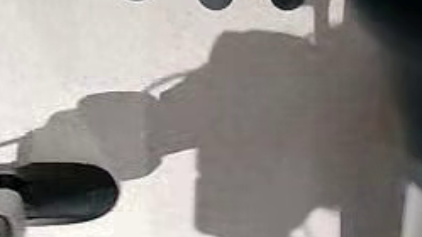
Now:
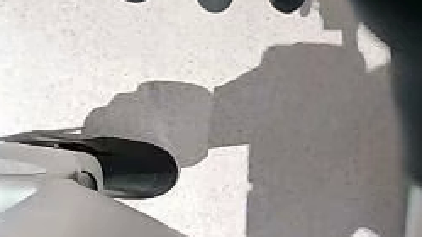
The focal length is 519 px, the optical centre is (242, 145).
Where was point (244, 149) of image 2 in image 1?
[190, 152]
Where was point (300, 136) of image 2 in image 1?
[245, 130]
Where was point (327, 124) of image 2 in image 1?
[270, 114]
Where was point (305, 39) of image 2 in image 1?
[235, 31]
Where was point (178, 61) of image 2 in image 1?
[106, 72]
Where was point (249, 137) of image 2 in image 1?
[193, 139]
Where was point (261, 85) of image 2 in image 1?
[197, 84]
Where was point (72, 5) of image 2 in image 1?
out of view
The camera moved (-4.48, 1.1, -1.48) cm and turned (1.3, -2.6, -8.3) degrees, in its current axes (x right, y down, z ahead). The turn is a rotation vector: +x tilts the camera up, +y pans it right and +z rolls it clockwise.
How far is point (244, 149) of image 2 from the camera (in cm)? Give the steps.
In image 1: (190, 152)
Lens distortion: small
Without the rotation = (190, 152) rotated by (-1.3, 2.6, 8.3) degrees = (212, 158)
Disparity in x = 212 - 244 = -32 px
Pixels from centre = 212 - 242 = -30 px
Depth = (focal length * move right - pixels from centre * move ahead) / disparity = (519 * (-4.48) - (-30) * (-1.48)) / (-32) = (-2325.12 - 44.4) / (-32) = -2369.52 / (-32) = 74.0 cm
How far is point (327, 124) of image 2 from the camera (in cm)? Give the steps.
In image 1: (270, 114)
Lens distortion: small
Without the rotation = (270, 114) rotated by (-1.3, 2.6, 8.3) degrees = (297, 132)
Disparity in x = 297 - 327 = -30 px
Pixels from centre = 297 - 242 = 55 px
Depth = (focal length * move right - pixels from centre * move ahead) / disparity = (519 * (-4.48) - 55 * (-1.48)) / (-30) = (-2325.12 - (-81.4)) / (-30) = -2243.72 / (-30) = 74.8 cm
